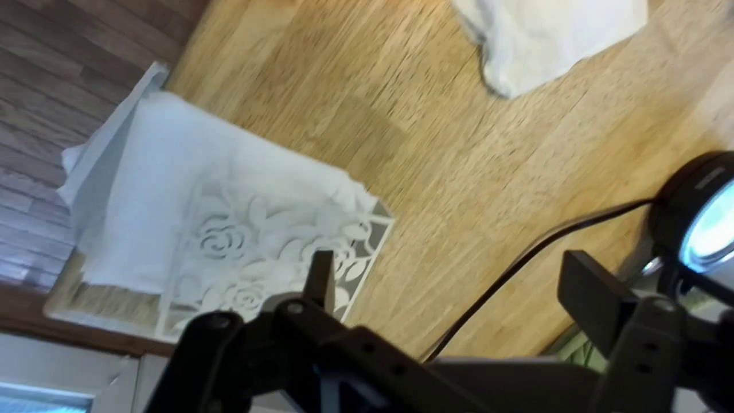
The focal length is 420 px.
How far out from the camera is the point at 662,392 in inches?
2.99

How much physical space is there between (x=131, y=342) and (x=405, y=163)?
1451mm

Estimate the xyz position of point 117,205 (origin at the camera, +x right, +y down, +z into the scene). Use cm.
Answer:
(-16.7, -0.3, 27.8)

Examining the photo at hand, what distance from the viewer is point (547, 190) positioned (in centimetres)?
43.6

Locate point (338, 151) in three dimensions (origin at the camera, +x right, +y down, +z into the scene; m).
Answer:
(-0.026, -0.047, 0.335)

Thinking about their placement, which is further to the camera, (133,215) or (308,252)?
(308,252)

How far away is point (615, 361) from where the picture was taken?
0.285 ft

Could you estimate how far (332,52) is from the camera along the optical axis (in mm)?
296

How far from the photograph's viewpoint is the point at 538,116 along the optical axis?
38.4cm

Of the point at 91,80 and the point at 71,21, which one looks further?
the point at 91,80

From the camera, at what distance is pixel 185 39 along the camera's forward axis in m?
1.031

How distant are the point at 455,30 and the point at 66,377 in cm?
157.5

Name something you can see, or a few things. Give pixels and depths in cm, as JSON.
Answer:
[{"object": "towel", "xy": [556, 39], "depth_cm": 34.9}]

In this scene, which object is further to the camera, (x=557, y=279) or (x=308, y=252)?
(x=557, y=279)

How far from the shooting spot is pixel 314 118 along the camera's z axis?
1.032 feet

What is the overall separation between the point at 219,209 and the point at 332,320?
21.9 cm

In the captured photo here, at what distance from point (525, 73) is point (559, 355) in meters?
0.403

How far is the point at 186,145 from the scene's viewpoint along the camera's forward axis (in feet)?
0.914
